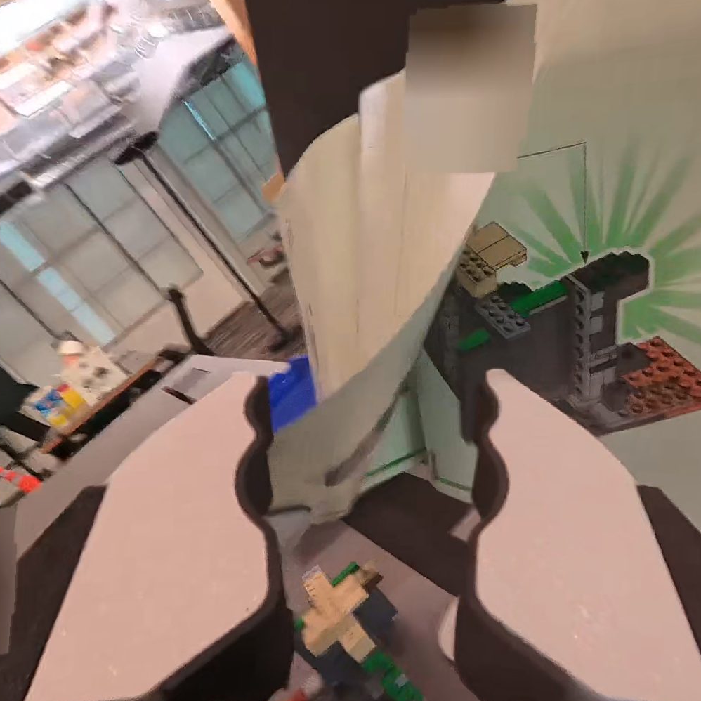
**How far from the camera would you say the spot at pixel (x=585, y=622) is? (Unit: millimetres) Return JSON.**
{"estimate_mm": 65}

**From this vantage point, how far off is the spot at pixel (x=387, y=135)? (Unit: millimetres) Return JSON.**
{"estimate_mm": 248}

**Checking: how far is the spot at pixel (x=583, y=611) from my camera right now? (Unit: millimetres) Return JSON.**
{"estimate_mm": 67}

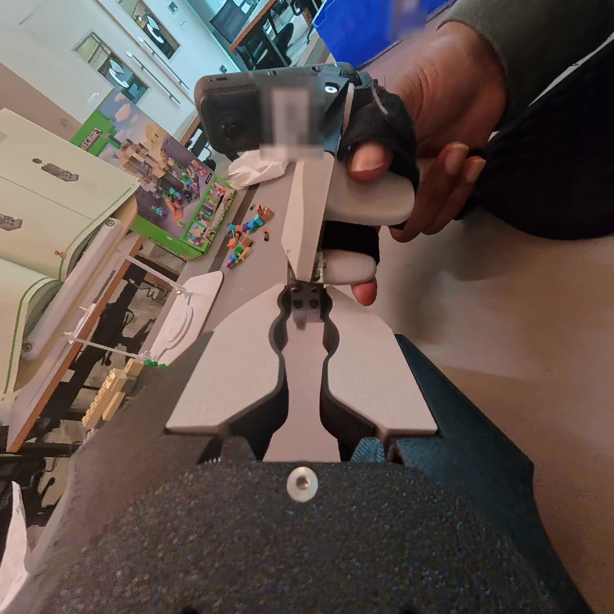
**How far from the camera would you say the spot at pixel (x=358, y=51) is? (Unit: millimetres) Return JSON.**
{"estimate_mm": 481}

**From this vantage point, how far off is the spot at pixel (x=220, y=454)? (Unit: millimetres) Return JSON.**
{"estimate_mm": 58}

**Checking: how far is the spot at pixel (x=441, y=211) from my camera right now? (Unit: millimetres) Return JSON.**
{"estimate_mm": 165}

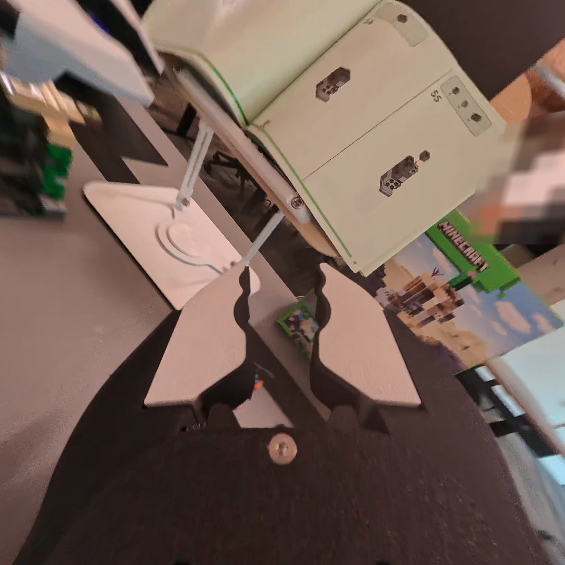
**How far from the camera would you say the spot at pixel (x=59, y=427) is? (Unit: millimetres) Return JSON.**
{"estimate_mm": 156}

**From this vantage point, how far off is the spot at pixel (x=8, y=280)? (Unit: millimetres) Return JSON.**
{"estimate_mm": 186}

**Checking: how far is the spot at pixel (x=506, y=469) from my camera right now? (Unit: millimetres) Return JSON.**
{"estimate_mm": 50}

